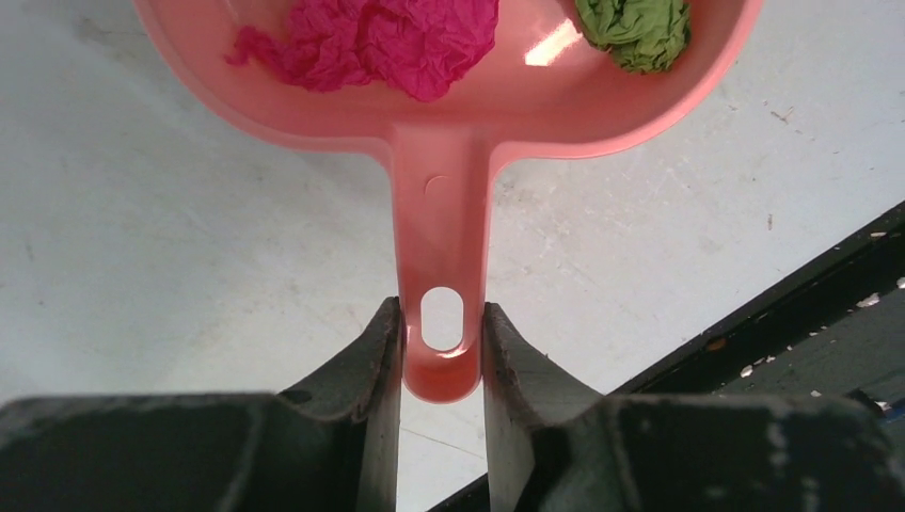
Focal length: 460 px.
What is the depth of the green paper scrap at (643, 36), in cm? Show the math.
Real size ≈ 2.6 cm
Endpoints: (585, 36), (689, 36)
Apparent size = 689 - 585 = 104 px
Depth = focal length · real size / apparent size = 460 · 2.6 / 104 = 11.5 cm
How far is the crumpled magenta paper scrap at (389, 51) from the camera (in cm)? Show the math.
Real size ≈ 6.8 cm
Endpoints: (234, 51), (489, 51)
Apparent size = 489 - 234 = 255 px
Depth = focal length · real size / apparent size = 460 · 6.8 / 255 = 12.3 cm
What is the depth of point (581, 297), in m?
0.20
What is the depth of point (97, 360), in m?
0.26
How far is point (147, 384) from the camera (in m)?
0.26
